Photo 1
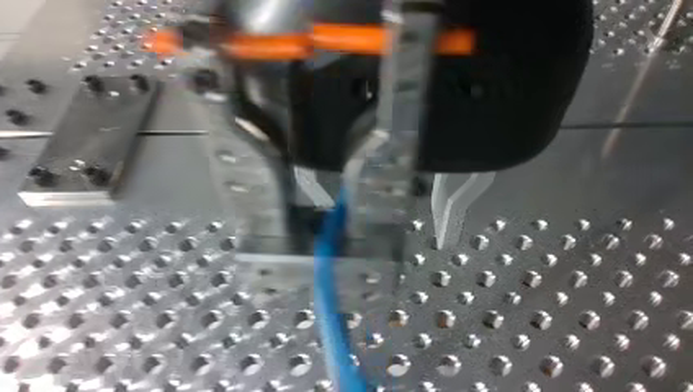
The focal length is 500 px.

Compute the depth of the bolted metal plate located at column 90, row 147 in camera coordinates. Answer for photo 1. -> Approx. 282 mm
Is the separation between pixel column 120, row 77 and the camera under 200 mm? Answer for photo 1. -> No
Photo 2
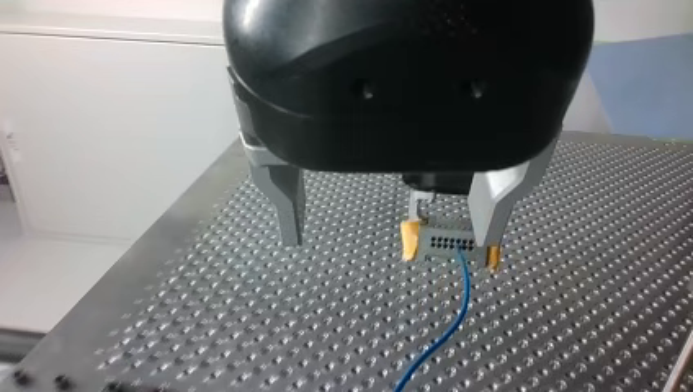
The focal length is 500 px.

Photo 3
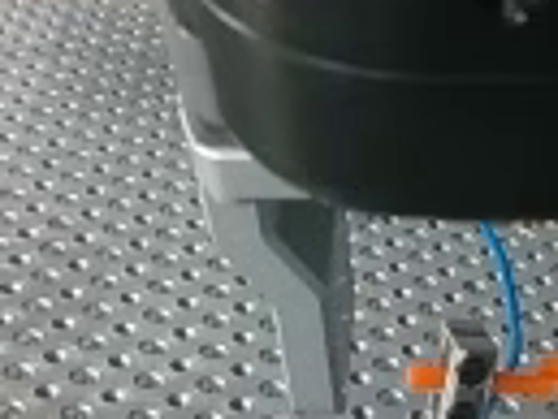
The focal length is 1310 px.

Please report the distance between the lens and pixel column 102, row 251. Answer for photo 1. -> Approx. 243 mm
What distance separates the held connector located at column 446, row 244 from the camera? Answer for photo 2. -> Approx. 329 mm
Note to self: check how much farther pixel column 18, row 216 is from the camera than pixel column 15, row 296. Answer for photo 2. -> Approx. 393 mm
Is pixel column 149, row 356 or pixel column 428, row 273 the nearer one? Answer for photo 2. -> Pixel column 149, row 356
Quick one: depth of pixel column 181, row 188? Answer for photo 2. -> Approx. 1575 mm
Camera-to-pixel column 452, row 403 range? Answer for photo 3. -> Approx. 165 mm
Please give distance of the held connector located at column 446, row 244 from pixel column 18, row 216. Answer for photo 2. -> Approx. 2004 mm
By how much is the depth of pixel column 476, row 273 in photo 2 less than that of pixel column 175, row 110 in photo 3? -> 143 mm
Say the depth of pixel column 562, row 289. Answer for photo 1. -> Approx. 219 mm
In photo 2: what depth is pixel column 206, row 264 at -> Approx. 481 mm
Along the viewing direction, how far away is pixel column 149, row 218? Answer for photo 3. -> Approx. 536 mm
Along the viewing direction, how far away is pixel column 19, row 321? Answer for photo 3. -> Approx. 461 mm
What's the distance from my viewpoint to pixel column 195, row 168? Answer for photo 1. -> Approx. 275 mm
